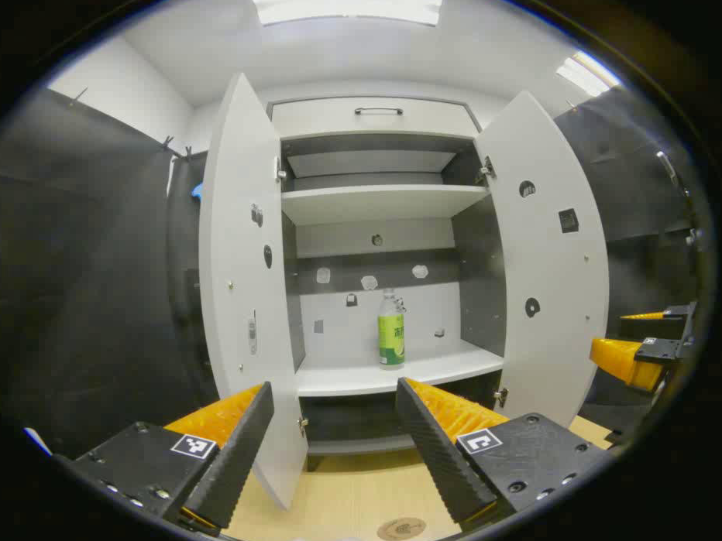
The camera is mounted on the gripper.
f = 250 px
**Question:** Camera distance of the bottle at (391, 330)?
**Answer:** about 557mm

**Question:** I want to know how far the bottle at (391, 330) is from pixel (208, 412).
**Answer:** about 497mm

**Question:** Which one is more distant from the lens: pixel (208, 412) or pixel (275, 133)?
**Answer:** pixel (275, 133)

